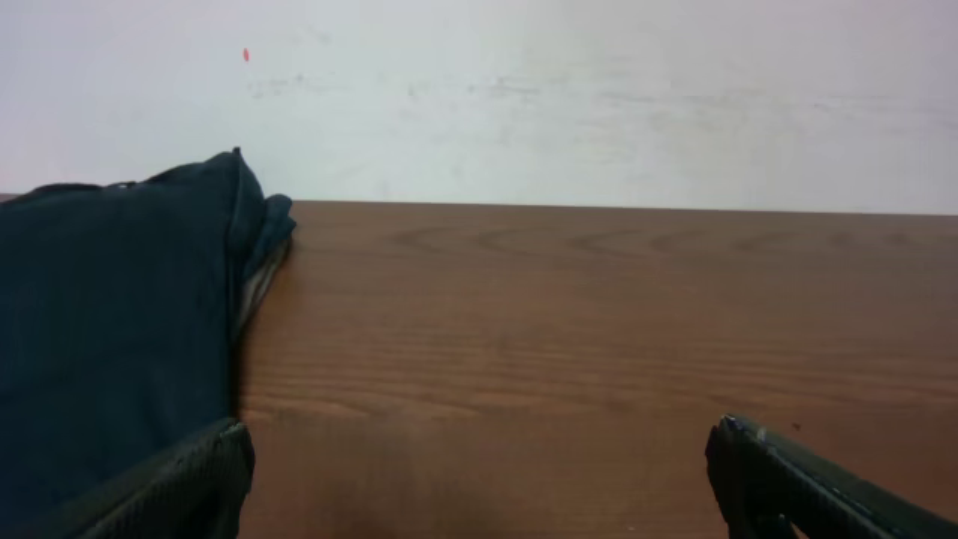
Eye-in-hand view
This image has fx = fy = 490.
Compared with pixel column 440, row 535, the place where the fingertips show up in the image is higher.
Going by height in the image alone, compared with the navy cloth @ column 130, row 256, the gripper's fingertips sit lower.
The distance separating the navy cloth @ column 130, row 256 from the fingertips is 14.2 in.
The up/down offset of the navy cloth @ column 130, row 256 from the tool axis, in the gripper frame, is 2.9 in down.
